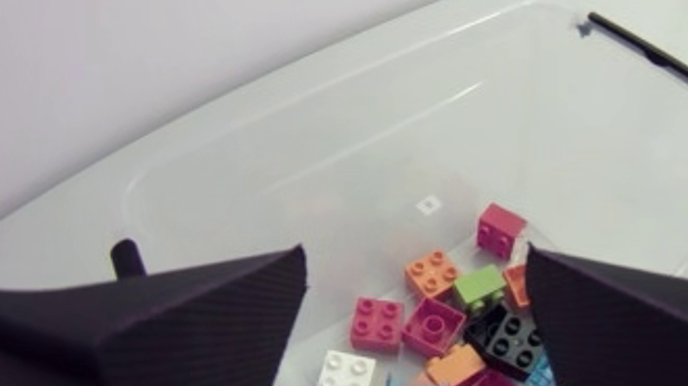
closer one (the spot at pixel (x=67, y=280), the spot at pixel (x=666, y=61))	the spot at pixel (x=666, y=61)
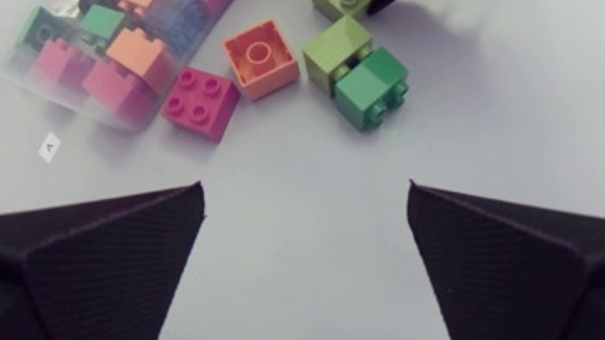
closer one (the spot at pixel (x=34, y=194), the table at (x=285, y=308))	the table at (x=285, y=308)
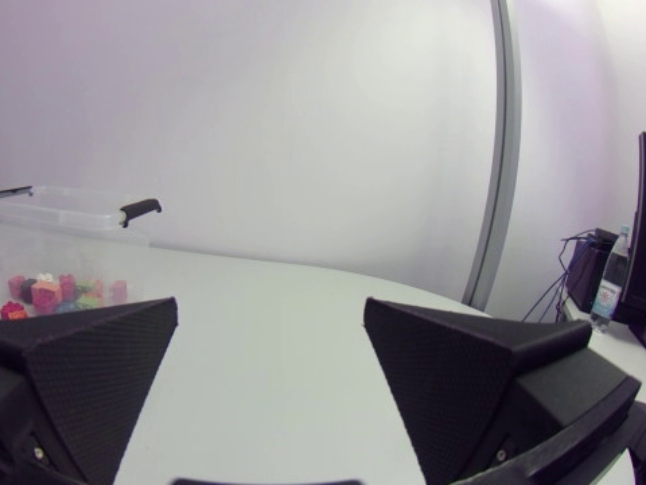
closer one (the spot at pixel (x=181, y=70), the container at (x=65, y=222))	the container at (x=65, y=222)
